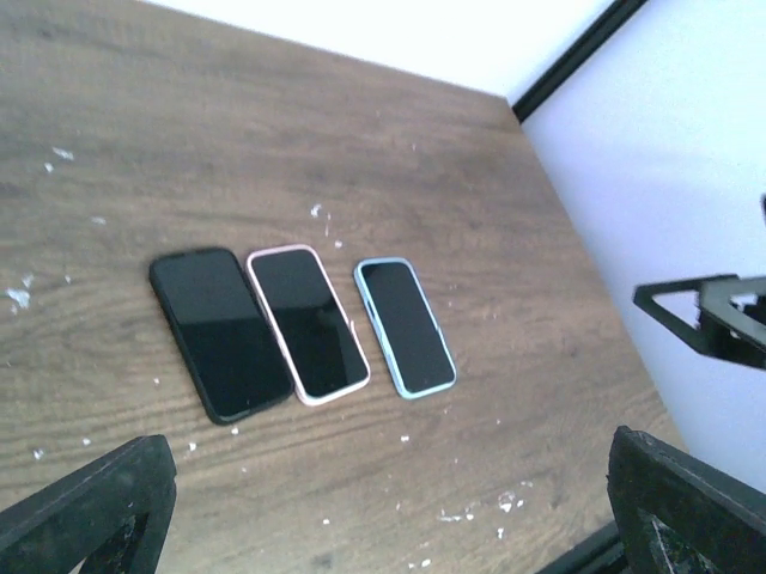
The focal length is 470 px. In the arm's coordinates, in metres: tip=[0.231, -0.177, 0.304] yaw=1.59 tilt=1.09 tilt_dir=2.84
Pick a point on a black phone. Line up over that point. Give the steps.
Black phone: at (222, 331)
Where the gripper would land: (165, 550)
Gap right in the image ≈ 0.006 m
Gap up in the image ≈ 0.160 m
Image right, in the arm's axes = (cos(yaw), sin(yaw)) = (cos(1.59), sin(1.59)) = (-0.019, 1.000)
Image up, in the arm's axes = (-sin(yaw), cos(yaw)) = (-1.000, -0.019)
Move = gap right × image right + gap up × image up = 0.006 × (-0.019, 1.000) + 0.160 × (-1.000, -0.019) = (-0.160, 0.003) m
New position = tip + move = (0.231, -0.177) + (-0.160, 0.003) = (0.071, -0.174) m
Distance to move = √((-0.160)² + 0.003²) = 0.160 m
Lined up before moving (within 0.02 m)? 0.160 ≥ 0.02, so no
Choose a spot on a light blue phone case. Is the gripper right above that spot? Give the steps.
Light blue phone case: at (402, 391)
Where the gripper would land: (165, 550)
Gap right in the image ≈ 0.186 m
Gap up in the image ≈ 0.142 m
Image right, in the arm's axes = (cos(yaw), sin(yaw)) = (cos(1.59), sin(1.59)) = (-0.019, 1.000)
Image up, in the arm's axes = (-sin(yaw), cos(yaw)) = (-1.000, -0.019)
Move = gap right × image right + gap up × image up = 0.186 × (-0.019, 1.000) + 0.142 × (-1.000, -0.019) = (-0.146, 0.183) m
New position = tip + move = (0.231, -0.177) + (-0.146, 0.183) = (0.085, 0.006) m
Distance to move = √((-0.146)² + 0.183²) = 0.234 m
Lined up (within 0.02 m)? 0.234 ≥ 0.02, so no
